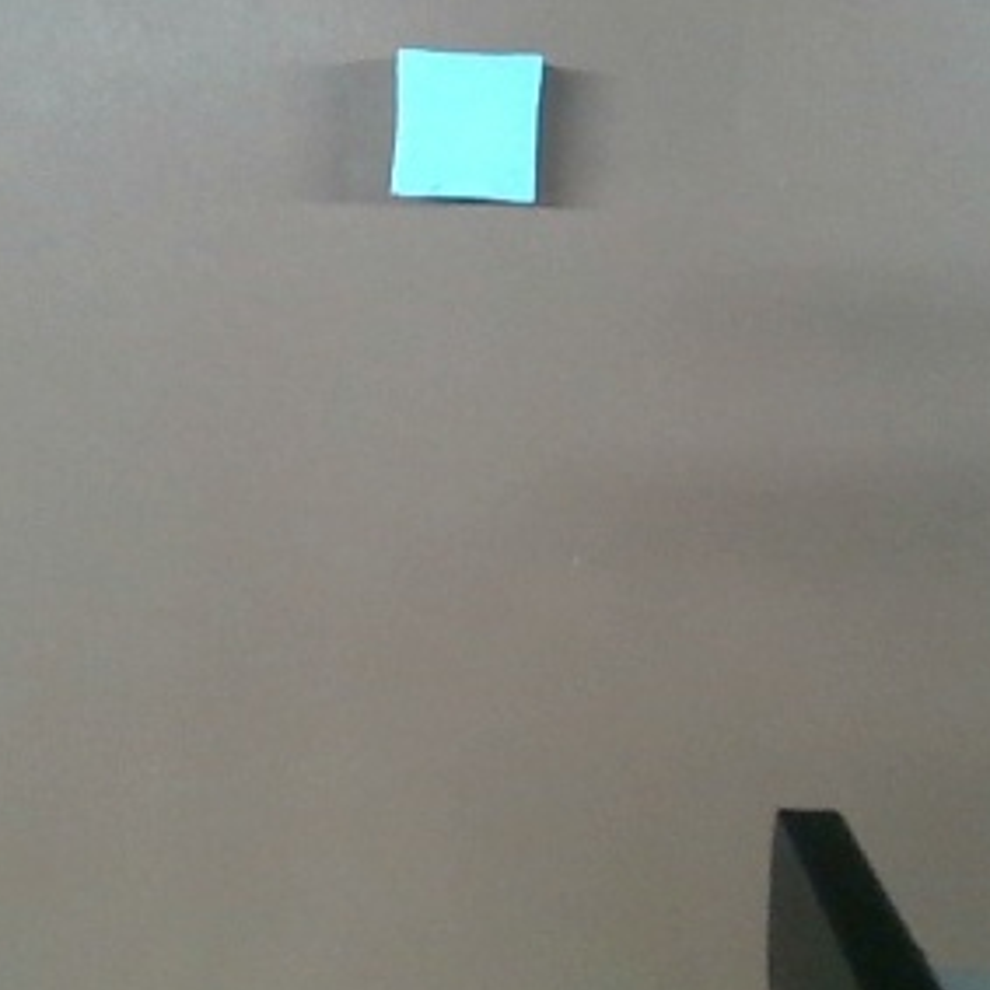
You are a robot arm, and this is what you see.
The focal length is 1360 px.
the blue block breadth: 5.7 cm
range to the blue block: 54.8 cm
